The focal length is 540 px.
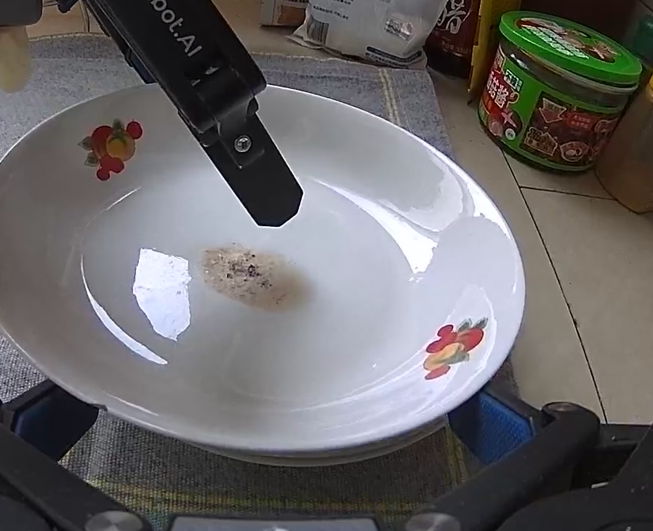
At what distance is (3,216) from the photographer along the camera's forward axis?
135mm

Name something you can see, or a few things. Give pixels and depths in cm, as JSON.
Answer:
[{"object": "brownish crumb stain", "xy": [258, 276], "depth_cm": 17.0}]

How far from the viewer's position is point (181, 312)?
15.5cm

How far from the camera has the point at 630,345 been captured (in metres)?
0.250

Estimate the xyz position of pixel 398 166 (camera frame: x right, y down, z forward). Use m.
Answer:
(0.028, -0.037, 0.201)

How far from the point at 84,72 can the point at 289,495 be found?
0.309 meters

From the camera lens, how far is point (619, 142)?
1.054 ft

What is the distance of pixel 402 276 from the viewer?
0.177 m

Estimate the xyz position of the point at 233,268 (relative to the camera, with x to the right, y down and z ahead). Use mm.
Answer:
(-30, 1, 171)

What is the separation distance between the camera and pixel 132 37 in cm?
10.5

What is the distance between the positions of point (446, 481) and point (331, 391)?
3.04 inches

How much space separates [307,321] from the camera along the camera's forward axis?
0.527 feet

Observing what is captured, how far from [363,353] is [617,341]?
0.172 meters

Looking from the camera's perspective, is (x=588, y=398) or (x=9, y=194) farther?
(x=588, y=398)

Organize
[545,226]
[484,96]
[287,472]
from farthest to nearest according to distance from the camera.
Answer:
[484,96] → [545,226] → [287,472]

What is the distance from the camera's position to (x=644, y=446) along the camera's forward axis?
0.073 meters

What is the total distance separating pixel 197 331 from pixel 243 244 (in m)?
0.040

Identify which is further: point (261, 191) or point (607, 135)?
point (607, 135)
